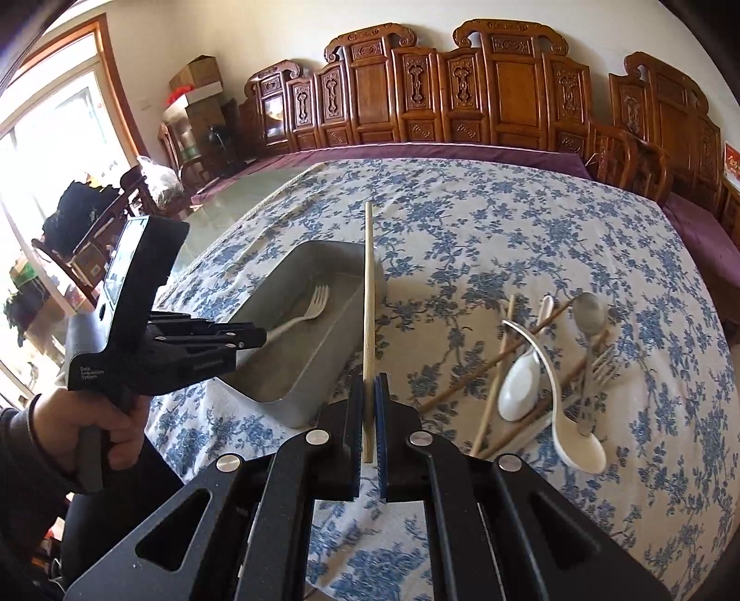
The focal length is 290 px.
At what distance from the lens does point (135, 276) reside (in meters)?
0.12

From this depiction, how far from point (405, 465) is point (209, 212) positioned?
35.60 inches

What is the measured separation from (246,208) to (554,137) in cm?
122.3

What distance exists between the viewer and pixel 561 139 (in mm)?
836

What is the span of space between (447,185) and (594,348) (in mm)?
420

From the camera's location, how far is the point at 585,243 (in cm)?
33.1

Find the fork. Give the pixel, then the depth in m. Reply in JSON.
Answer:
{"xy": [317, 309], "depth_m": 0.333}

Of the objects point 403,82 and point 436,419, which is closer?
point 436,419

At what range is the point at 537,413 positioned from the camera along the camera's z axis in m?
0.20

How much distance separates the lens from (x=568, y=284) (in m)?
0.29

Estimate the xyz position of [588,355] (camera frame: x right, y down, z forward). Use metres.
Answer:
(0.217, 0.043, 0.218)

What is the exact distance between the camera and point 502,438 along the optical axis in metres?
0.20

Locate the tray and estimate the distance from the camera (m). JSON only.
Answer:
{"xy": [305, 393], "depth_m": 0.223}

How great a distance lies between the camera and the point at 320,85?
1202 millimetres

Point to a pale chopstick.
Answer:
[368,296]

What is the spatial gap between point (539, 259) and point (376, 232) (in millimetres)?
248

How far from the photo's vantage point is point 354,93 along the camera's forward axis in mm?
1161

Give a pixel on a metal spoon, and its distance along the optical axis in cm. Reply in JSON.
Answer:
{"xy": [591, 315], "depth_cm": 24.0}

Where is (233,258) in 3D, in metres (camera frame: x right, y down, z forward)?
(-0.253, -0.101, 0.488)

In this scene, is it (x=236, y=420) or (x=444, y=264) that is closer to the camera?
(x=236, y=420)

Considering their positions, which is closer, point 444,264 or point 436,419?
point 436,419
